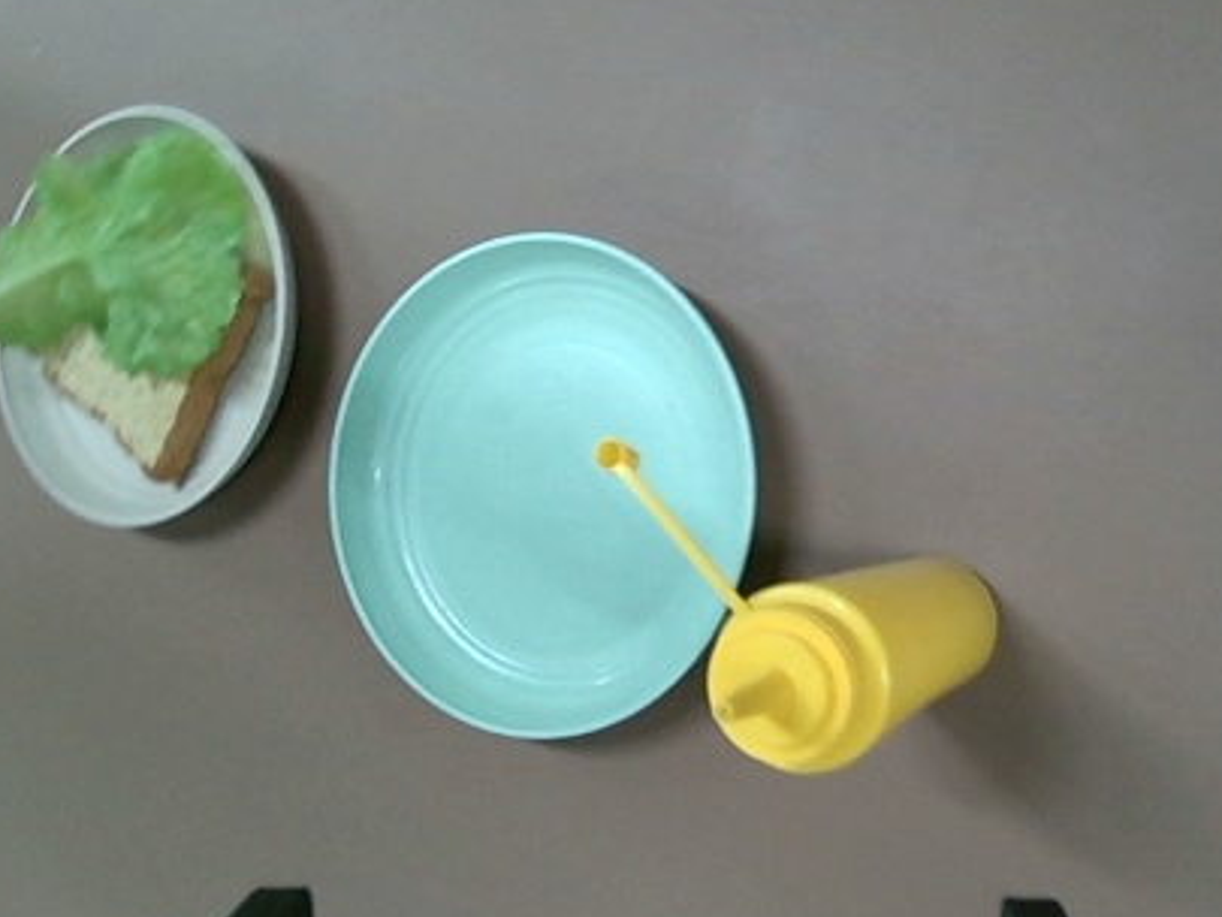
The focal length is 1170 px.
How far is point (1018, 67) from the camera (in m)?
0.406
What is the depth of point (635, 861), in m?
0.468
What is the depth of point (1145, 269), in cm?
38.9
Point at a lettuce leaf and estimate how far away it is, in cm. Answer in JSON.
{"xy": [128, 242], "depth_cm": 52.8}
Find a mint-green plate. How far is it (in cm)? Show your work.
Position in the image: (511, 580)
Edges: (543, 233), (543, 737)
Apparent size = 737 - 233 = 504 px
True size ≈ 19.7 cm
Depth = focal length * true size / apparent size = 1170 * 19.7 / 504 = 45.7 cm
